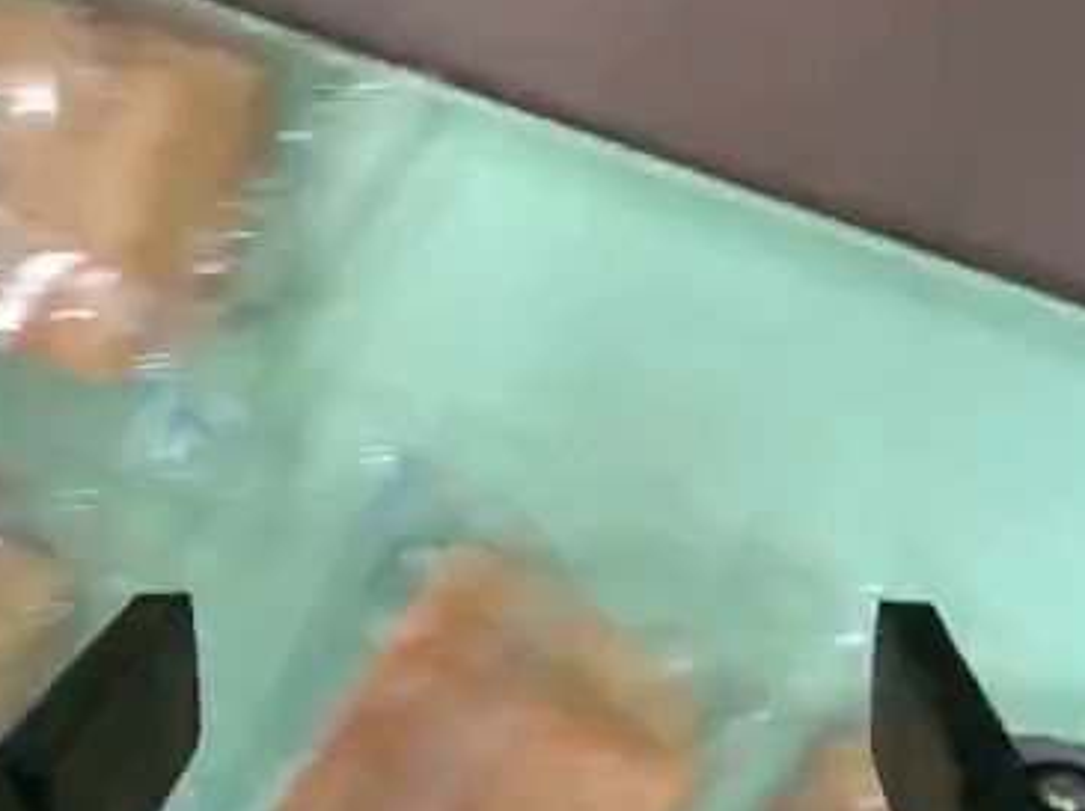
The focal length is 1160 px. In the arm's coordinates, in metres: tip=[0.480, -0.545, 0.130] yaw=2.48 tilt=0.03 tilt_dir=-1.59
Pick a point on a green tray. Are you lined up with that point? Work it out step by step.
Green tray: pixel (628, 343)
Spot straight below the gripper: (586, 393)
Error right in the image ≈ 0.010 m
Error up in the image ≈ 0.013 m
Image right, in the arm's axes = (cos(yaw), sin(yaw)) = (cos(2.48), sin(2.48)) = (-0.789, 0.614)
Image up, in the arm's axes = (-sin(yaw), cos(yaw)) = (-0.614, -0.789)
Move = error right * image right + error up * image up = 0.010 * (-0.789, 0.614) + 0.013 * (-0.614, -0.789) = (-0.016, -0.004) m
New position = tip + move = (0.480, -0.545) + (-0.016, -0.004) = (0.464, -0.549) m
Length of the move = sqrt((-0.016)^2 + (-0.004)^2) = 0.016 m
Lined up (within 0.02 m)? 0.016 < 0.02, so yes
